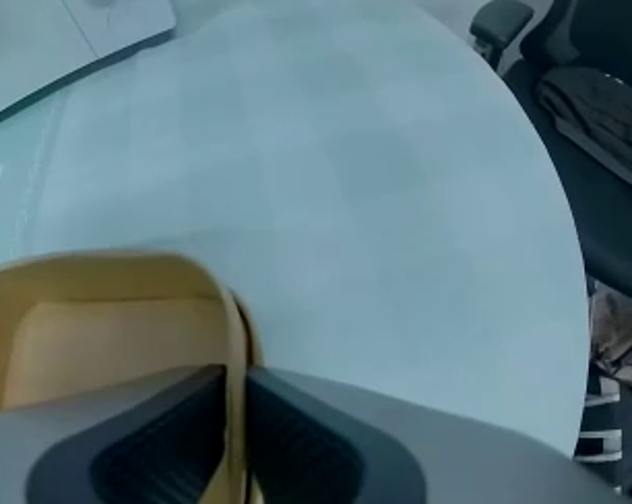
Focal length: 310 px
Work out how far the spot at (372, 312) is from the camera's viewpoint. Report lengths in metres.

0.167 m

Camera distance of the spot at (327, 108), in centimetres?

22.4 cm

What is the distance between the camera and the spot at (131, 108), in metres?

0.229 m

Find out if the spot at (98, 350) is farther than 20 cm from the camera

no

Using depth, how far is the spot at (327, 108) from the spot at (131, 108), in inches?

6.9 in

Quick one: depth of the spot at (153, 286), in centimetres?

12.8 cm

